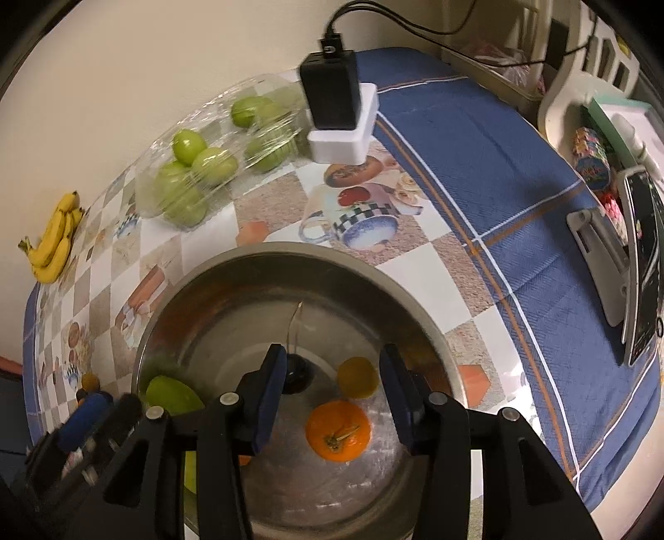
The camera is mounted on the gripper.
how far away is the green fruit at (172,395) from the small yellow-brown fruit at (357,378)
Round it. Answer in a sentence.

The direct distance between the small yellow-brown fruit at (357,378) and the green fruit at (172,395) works out to 13 centimeters.

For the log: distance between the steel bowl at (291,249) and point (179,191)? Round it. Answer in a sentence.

The actual distance between the steel bowl at (291,249) and point (179,191) is close to 14 centimeters.

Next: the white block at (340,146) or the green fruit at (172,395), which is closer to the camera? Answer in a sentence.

Of the white block at (340,146) and the green fruit at (172,395), nearest the camera position is the green fruit.

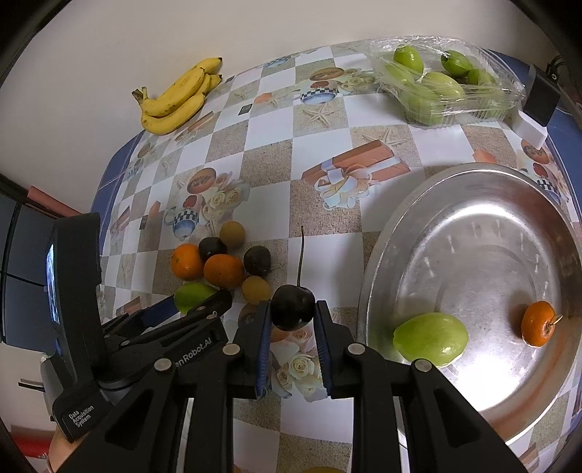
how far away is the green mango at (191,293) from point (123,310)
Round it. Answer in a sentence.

The direct distance between point (123,310) and the green mango at (191,293) works out to 21 centimeters.

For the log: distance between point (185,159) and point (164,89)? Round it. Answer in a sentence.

The actual distance between point (185,159) and point (164,89) is close to 27 centimeters.

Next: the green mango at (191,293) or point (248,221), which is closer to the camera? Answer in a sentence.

Of the green mango at (191,293) and point (248,221), nearest the camera position is the green mango at (191,293).

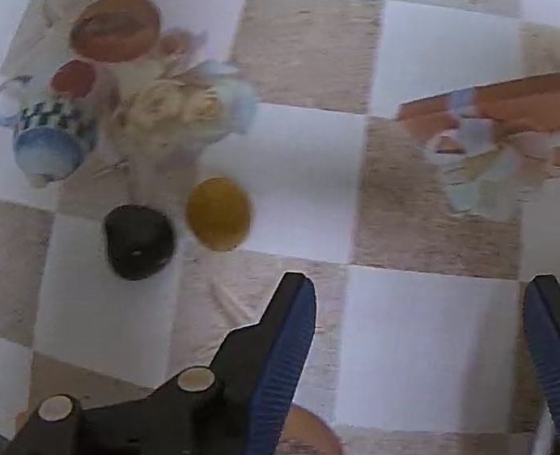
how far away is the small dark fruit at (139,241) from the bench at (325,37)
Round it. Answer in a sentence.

The direct distance between the bench at (325,37) and the small dark fruit at (139,241) works out to 12 centimeters.

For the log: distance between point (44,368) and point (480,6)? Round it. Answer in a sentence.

The actual distance between point (44,368) and point (480,6) is close to 26 centimeters.

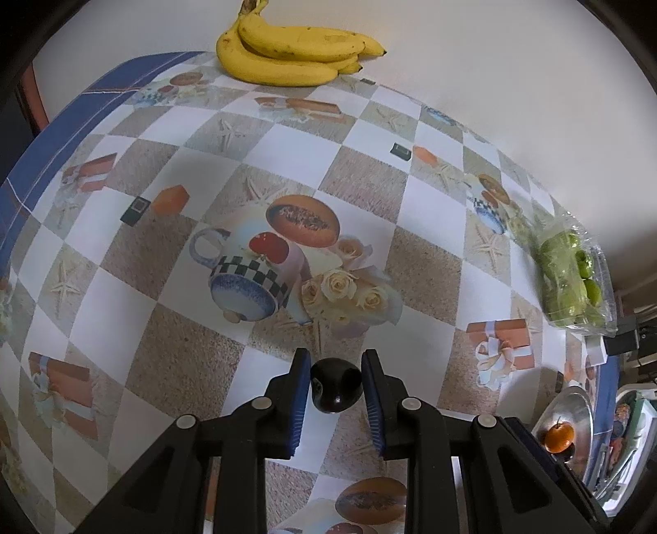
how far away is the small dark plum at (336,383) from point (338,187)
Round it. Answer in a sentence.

The direct distance between point (338,187) and the small dark plum at (336,383) works out to 14 centimeters.

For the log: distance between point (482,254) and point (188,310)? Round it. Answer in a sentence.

The actual distance between point (482,254) and point (188,310) is close to 24 centimeters.

